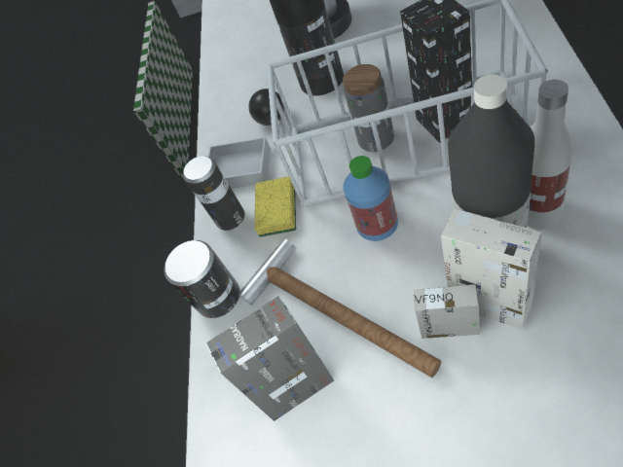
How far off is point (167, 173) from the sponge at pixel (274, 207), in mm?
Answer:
Measured point to point, the sponge at pixel (274, 207) and point (167, 173) are 1419 mm apart.
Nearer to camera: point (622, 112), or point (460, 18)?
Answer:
Looking at point (622, 112) and point (460, 18), the camera sits closer to point (460, 18).
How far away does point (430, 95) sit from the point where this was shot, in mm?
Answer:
Point (430, 95) lies at roughly 835 mm from the camera.
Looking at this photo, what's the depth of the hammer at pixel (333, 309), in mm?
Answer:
In this image, the depth of the hammer at pixel (333, 309) is roughly 757 mm.
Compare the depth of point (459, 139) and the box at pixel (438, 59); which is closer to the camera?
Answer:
Between point (459, 139) and the box at pixel (438, 59), the one more in the foreground is point (459, 139).
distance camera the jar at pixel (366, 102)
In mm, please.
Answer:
From where the picture was taken, the jar at pixel (366, 102) is about 835 mm away.
